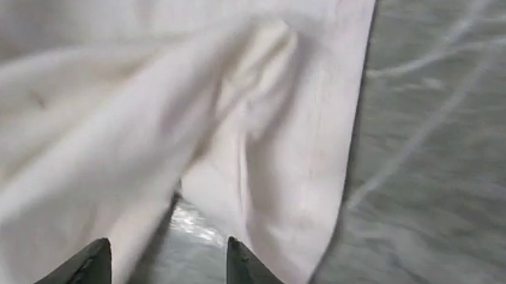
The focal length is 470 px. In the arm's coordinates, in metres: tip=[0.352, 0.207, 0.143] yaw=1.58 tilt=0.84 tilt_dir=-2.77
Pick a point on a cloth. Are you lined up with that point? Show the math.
Cloth: at (12, 122)
Spot straight below the gripper: (251, 206)
Offset right in the picture ≈ -0.152 m
Offset up in the picture ≈ 0.046 m
Picture right, in the arm's axes = (cos(yaw), sin(yaw)) = (cos(1.58), sin(1.58)) = (-0.009, 1.000)
Picture up, in the arm's axes = (-sin(yaw), cos(yaw)) = (-1.000, -0.009)
Move = offset right · picture right + offset up · picture up = -0.152 · (-0.009, 1.000) + 0.046 · (-1.000, -0.009) = (-0.045, -0.152) m
Target = tip + move = (0.352, 0.207) + (-0.045, -0.152) = (0.307, 0.055) m
Length of the move = √((-0.045)² + (-0.152)²) = 0.159 m
Lined up (within 0.02 m)? 0.159 ≥ 0.02, so no
